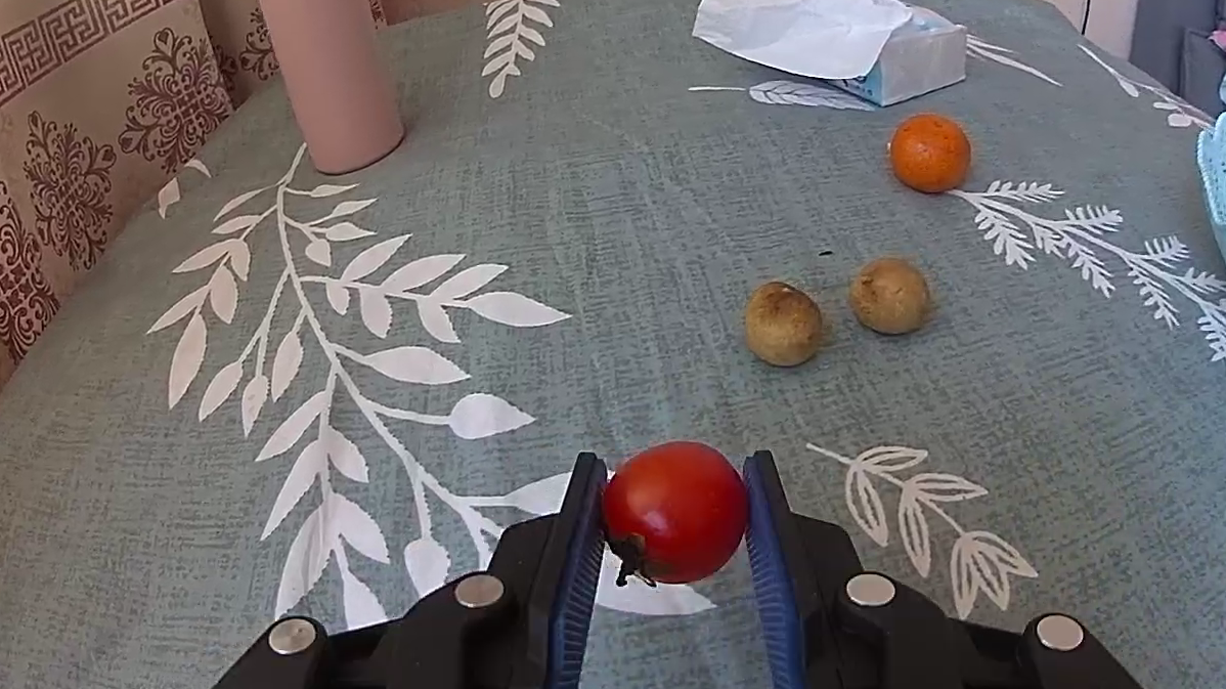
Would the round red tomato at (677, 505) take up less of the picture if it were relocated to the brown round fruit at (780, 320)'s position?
yes
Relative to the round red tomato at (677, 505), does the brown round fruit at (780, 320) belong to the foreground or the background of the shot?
the background
